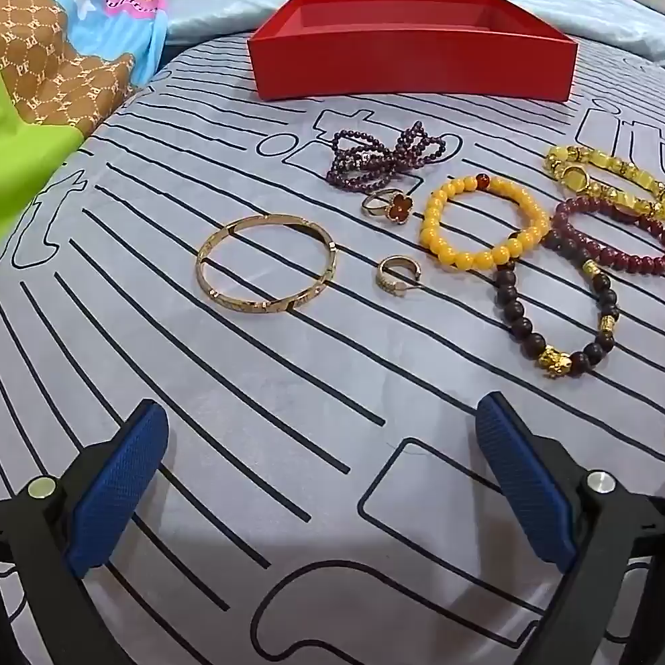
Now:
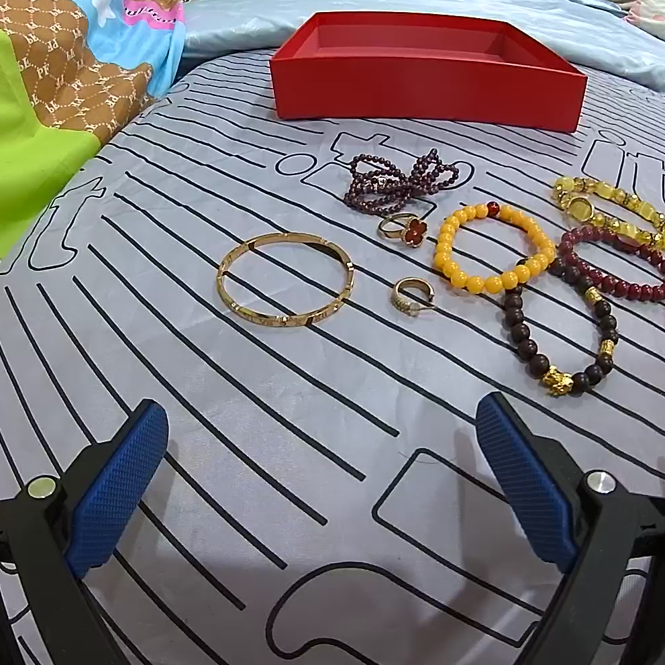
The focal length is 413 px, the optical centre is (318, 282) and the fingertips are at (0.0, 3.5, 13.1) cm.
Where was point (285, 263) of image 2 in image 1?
[265, 247]
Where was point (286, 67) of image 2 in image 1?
[266, 47]
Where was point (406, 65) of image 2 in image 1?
[391, 39]
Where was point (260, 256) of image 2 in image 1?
[240, 241]
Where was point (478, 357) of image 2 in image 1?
[470, 339]
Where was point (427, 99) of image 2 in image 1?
[412, 73]
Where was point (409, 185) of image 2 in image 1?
[394, 160]
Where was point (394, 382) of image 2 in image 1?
[381, 368]
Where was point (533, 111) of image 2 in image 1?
[523, 80]
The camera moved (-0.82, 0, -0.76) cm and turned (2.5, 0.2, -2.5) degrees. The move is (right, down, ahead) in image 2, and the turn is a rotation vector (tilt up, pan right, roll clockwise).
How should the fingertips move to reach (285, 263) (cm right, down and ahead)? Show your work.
In image 1: (265, 247)
Lens distortion: small
With the camera's turn undone = (265, 247) rotated by (-2.5, -0.2, 2.5) degrees = (265, 263)
Parallax in x = 265 − 285 = -20 px
Pixels from centre = 265 − 318 = -53 px
Depth = (focal length × move right − pixels from centre × move ahead) ÷ parallax = (413 × (-0.82) − (-53) × (-0.76)) ÷ (-20) = (-338.66 − 40.28) ÷ (-20) = -378.94 ÷ (-20) = 18.9 cm
Right of the camera = (x − centre x) × depth ÷ focal length = (285 − 318) × 18.9 ÷ 413 = -1.5 cm
Down from the camera = (y − centre y) × depth ÷ focal length = (263 − 282) × 18.9 ÷ 413 = -0.9 cm
Offset = (right, down, depth) − fingertips = (-1.5, -0.9, 18.9) − (0.0, 3.5, 13.1) = (-1.5, -4.4, 5.8) cm
Between the fingers? no
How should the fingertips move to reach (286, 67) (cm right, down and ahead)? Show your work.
In image 1: (266, 47)
Lens distortion: too large to triangulate
Depth by eye ≈ 26.8 cm
Right of the camera ≈ -2.3 cm
Down from the camera ≈ -15.4 cm
Offset = (right, down, depth) − fingertips = (-2.3, -15.4, 26.8) − (0.0, 3.5, 13.1) = (-2.3, -18.9, 13.7) cm
Between the fingers? no
